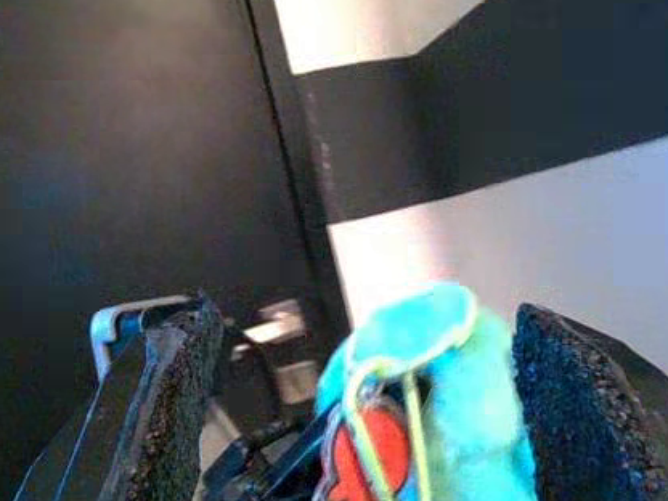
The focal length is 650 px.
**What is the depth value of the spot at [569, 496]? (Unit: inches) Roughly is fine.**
I'd estimate 4 inches.

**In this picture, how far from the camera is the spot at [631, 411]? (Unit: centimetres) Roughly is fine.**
I'd estimate 8 centimetres.

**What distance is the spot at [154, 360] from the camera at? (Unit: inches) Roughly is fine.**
The depth is 4 inches.

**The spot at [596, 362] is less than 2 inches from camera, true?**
No.

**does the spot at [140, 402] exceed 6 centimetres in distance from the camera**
Yes.

